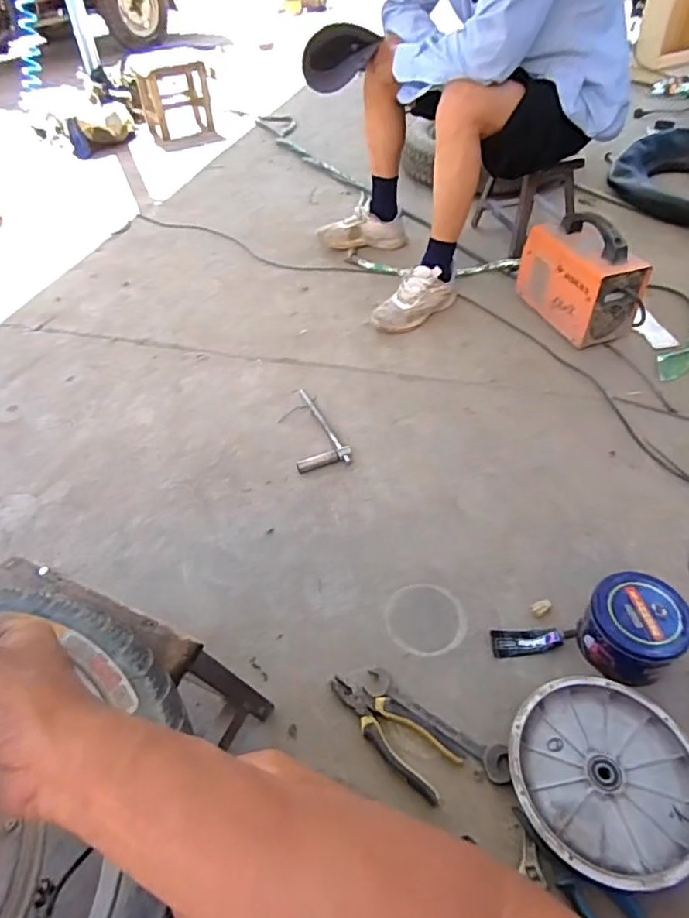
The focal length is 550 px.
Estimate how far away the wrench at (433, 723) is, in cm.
72.3
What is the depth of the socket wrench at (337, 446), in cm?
110.9
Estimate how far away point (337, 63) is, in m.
1.215
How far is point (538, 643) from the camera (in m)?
0.798
